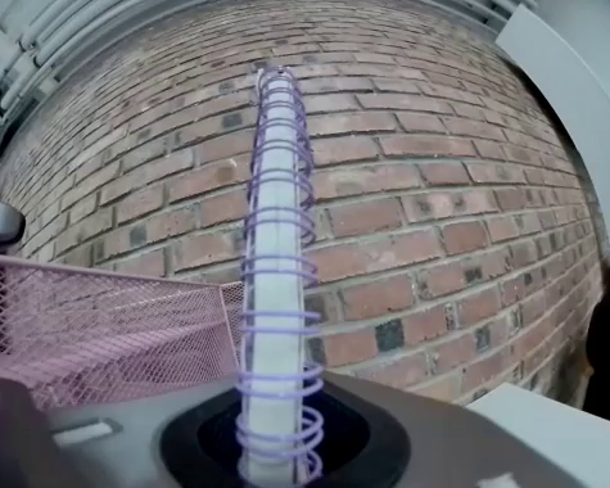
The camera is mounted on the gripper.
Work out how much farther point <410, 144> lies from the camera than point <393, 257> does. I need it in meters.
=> 0.052
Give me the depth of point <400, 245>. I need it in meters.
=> 0.278
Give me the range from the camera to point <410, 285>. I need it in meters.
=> 0.265
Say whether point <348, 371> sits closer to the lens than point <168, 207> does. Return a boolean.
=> True
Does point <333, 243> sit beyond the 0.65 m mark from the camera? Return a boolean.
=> False
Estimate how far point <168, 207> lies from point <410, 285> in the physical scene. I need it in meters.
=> 0.399
